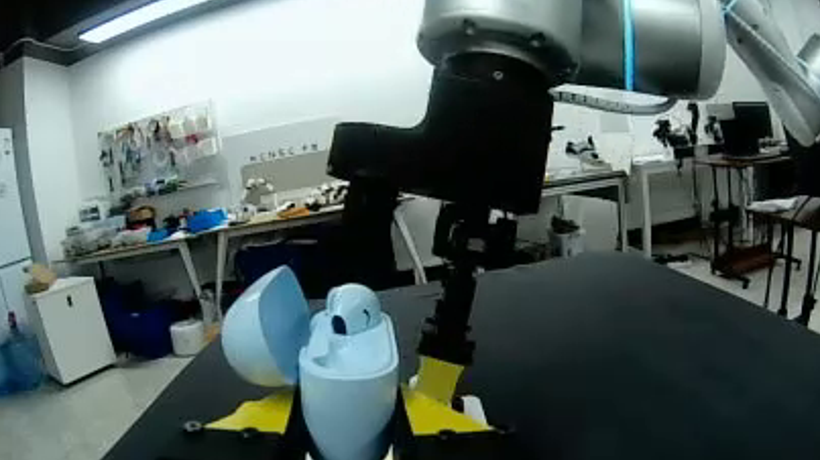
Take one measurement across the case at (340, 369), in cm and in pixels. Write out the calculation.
Physical size ≈ 4.8 cm
Edge pixels: (257, 280), (389, 422)
Size in pixels = √((389 − 257)² + (422 − 280)²) = 194 px
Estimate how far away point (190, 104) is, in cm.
315.9
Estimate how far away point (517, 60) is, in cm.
19.5
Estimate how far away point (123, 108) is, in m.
3.219
